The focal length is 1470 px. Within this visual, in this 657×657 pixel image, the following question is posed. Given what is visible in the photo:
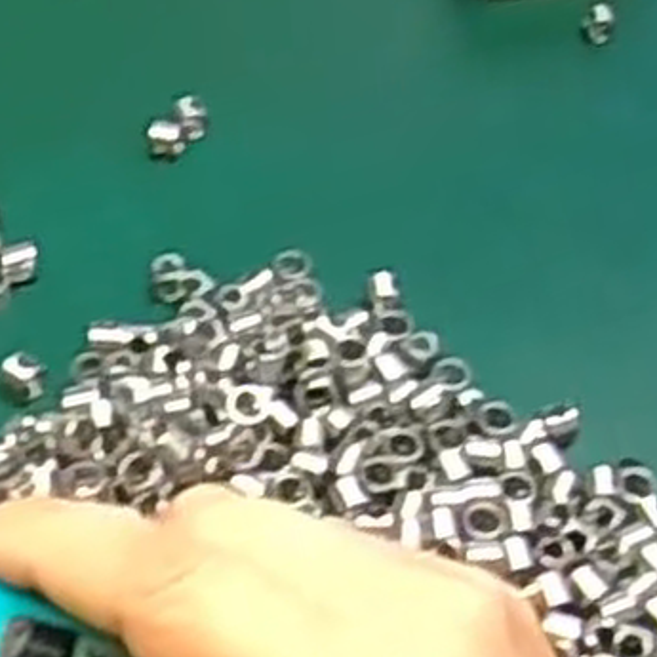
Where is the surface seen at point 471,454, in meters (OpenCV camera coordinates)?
(0.036, 0.032, 0.376)

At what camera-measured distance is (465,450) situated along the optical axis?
37.6cm

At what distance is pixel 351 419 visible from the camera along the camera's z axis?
1.249 ft

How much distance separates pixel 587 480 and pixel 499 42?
0.201m

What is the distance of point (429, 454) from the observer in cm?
37.5

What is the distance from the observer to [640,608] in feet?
1.135

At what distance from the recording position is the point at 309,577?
0.226 m

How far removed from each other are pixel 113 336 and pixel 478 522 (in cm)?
10.8

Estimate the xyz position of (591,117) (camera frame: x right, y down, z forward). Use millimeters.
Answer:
(89, -72, 494)

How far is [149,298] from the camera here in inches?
16.44

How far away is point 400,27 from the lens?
20.79 inches

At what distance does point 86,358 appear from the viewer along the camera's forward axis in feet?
1.282

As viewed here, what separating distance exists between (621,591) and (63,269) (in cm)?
17.9

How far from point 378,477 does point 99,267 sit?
0.354ft

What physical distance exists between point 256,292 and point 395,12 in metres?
0.168

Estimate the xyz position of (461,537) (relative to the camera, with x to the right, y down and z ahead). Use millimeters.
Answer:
(32, 50, 361)

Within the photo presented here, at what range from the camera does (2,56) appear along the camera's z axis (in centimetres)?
48.7

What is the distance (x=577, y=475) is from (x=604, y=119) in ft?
0.547
